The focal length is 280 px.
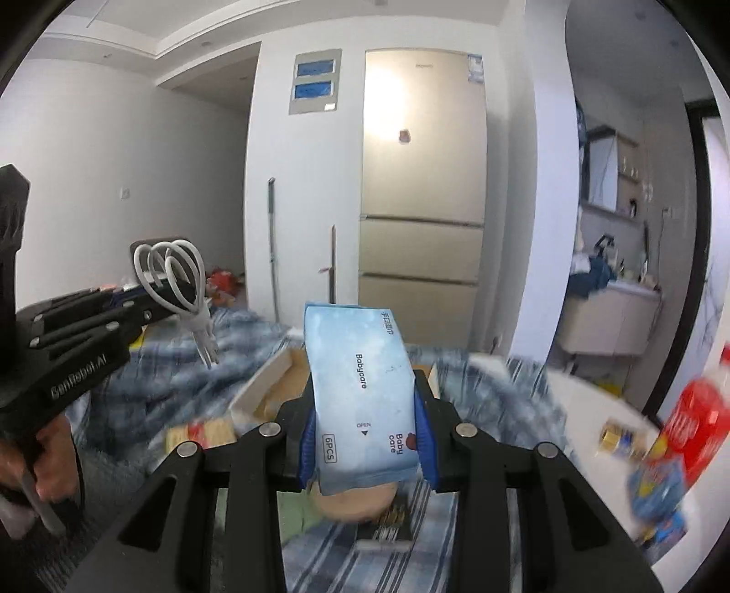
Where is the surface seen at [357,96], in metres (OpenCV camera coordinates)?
(-0.040, -1.286, 1.381)

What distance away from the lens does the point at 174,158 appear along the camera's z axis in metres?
2.113

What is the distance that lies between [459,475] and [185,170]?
330.7cm

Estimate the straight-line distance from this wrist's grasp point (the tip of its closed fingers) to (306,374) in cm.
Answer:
33.2

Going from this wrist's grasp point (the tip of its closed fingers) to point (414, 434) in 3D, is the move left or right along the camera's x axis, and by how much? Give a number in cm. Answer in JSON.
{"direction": "right", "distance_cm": 1.8}

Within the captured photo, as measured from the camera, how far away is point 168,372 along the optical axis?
37.0cm

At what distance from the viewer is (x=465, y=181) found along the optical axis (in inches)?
39.77

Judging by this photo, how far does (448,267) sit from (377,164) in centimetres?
51.9

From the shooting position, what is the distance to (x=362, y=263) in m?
1.204

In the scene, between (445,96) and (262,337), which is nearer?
(262,337)

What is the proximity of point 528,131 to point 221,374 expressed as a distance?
154.5 centimetres

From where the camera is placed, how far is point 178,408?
0.309 meters

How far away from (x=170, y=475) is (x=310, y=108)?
193.4 centimetres

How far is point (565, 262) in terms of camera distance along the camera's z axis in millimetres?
1069

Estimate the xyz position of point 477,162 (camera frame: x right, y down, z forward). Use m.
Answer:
(0.465, -0.581, 0.976)

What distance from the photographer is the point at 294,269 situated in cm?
181.9

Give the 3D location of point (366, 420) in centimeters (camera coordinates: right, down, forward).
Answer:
(0.1, 4.1, 9.2)

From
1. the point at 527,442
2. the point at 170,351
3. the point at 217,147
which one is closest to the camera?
the point at 527,442

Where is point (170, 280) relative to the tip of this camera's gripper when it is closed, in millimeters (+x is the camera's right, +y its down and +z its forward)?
(-113, -51, 5)

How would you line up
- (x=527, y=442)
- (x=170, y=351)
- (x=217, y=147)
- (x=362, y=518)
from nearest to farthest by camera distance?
(x=362, y=518), (x=527, y=442), (x=170, y=351), (x=217, y=147)

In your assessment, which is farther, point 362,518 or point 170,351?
point 170,351

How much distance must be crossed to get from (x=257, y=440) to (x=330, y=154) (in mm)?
1764

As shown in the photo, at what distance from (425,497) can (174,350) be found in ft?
1.436

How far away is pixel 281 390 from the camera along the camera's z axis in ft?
1.290

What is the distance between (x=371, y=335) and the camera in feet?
0.391

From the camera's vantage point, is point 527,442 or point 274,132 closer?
point 527,442

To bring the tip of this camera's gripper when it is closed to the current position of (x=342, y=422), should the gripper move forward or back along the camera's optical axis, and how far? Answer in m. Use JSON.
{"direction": "back", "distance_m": 0.037}
